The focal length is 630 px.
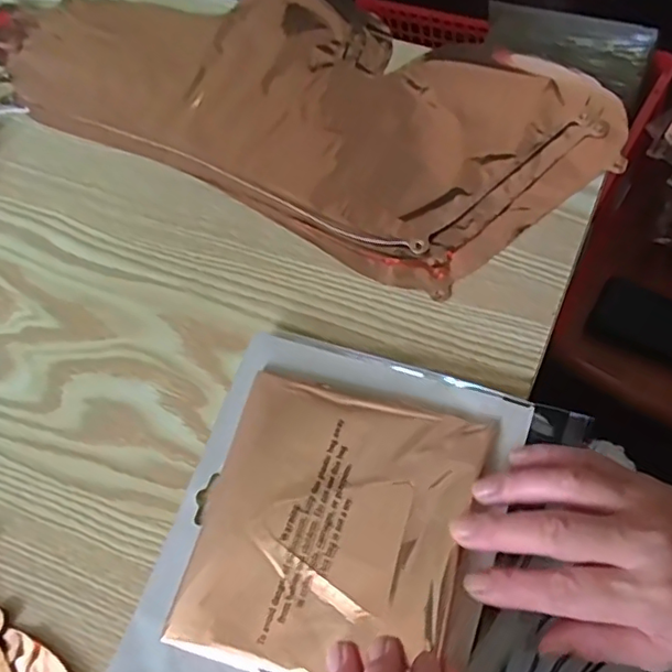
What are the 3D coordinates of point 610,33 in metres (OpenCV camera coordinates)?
(0.333, -0.364, 0.750)

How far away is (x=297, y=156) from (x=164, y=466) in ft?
0.729

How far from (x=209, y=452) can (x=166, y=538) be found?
0.049 meters

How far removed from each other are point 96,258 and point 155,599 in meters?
0.223

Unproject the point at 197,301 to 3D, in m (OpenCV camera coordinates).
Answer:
(-0.083, -0.020, 0.404)

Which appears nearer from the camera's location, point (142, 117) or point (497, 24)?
point (142, 117)

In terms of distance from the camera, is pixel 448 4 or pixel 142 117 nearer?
pixel 142 117

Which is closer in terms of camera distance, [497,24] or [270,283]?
[270,283]

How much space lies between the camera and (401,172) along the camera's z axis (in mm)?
424

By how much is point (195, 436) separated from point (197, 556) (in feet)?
0.220

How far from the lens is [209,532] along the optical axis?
33.0 centimetres

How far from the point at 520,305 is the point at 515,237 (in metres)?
0.054

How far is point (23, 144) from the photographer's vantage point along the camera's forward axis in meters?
0.490

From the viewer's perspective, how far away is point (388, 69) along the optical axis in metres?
0.477

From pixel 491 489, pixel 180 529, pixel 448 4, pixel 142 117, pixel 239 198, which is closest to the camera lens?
pixel 491 489

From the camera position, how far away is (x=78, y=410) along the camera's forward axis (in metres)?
0.380

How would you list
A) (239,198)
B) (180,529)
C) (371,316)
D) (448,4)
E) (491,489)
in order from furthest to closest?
(448,4) > (239,198) > (371,316) > (180,529) > (491,489)

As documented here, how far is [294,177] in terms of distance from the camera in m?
0.435

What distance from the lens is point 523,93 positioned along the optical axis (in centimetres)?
45.0

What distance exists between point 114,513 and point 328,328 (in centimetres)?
15.5

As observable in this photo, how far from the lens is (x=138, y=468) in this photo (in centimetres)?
35.8

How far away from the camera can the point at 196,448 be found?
357mm

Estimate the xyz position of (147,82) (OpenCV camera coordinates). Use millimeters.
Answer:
(-134, -183, 495)
